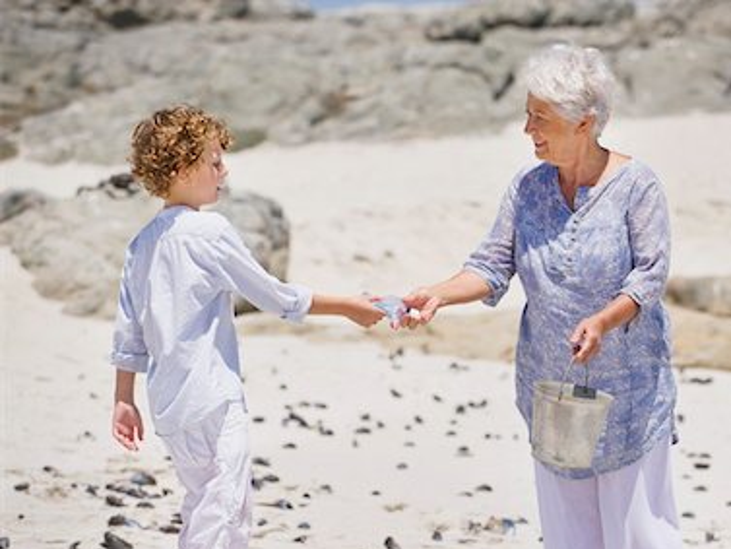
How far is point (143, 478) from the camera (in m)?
11.43
